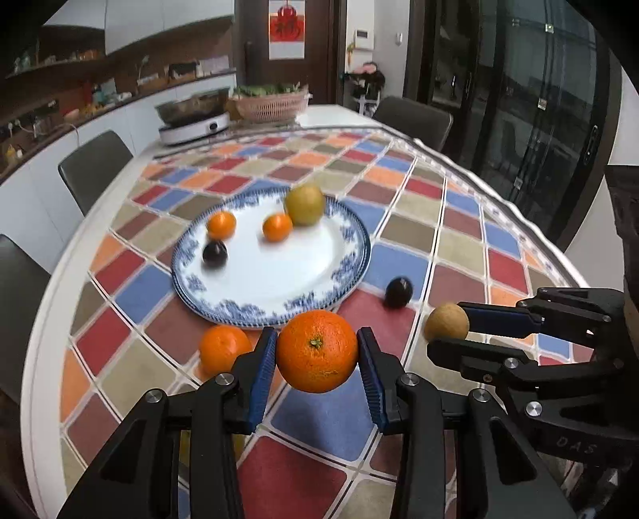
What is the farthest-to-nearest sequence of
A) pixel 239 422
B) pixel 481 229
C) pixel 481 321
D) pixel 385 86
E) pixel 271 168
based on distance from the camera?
pixel 385 86 > pixel 271 168 > pixel 481 229 > pixel 481 321 > pixel 239 422

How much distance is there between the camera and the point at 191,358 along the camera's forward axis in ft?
0.576

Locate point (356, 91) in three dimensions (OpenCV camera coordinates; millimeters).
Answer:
(340, -1564, 1695)

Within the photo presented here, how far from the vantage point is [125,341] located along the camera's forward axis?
0.178 meters

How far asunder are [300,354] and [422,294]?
168 millimetres

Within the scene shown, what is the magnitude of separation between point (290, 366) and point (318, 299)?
0.106m

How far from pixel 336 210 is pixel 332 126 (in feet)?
1.693

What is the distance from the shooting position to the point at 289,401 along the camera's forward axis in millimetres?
158

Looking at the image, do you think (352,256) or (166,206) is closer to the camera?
(352,256)

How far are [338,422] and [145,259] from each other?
0.282 m

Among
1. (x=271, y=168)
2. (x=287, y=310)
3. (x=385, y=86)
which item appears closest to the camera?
(x=287, y=310)

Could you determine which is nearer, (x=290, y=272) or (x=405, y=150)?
(x=290, y=272)

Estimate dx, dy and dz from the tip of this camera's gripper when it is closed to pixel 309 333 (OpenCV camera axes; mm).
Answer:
(-3, -8, -26)

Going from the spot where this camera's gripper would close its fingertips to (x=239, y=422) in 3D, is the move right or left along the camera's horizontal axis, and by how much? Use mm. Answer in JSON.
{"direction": "left", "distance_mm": 23}

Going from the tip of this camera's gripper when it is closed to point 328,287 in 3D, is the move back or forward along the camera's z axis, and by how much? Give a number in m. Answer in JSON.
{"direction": "forward", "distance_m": 0.086}

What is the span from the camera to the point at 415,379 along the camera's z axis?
0.252 ft

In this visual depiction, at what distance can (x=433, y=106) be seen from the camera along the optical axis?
1544 millimetres

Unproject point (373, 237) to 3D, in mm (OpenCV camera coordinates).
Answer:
(67, -40, 284)

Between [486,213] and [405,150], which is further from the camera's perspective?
[405,150]

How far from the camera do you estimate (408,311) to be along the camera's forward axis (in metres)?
0.211

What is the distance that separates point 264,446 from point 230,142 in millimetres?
657

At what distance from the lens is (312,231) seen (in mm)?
283

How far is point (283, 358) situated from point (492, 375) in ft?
0.320

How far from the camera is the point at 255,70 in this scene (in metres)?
1.595

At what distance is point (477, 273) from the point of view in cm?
24.6

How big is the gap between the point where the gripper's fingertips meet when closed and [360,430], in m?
0.082

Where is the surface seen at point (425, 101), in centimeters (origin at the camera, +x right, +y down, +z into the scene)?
(86.2, -135.1, 147.0)
